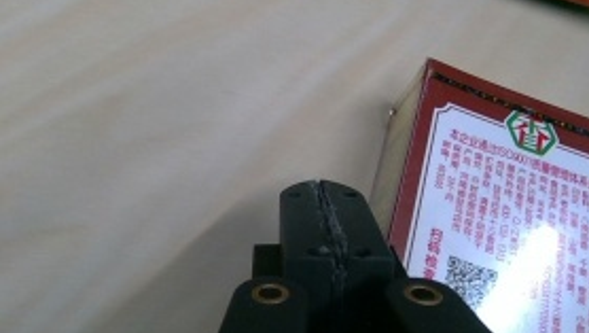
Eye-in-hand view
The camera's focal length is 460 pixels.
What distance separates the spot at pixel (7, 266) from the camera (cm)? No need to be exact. approximately 10 cm
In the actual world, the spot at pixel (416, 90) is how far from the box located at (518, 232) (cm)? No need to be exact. approximately 4 cm
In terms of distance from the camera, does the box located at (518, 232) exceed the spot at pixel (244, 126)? no
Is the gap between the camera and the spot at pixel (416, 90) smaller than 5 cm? no
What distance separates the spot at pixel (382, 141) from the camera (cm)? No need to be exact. approximately 13 cm
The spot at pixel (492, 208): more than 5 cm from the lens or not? yes
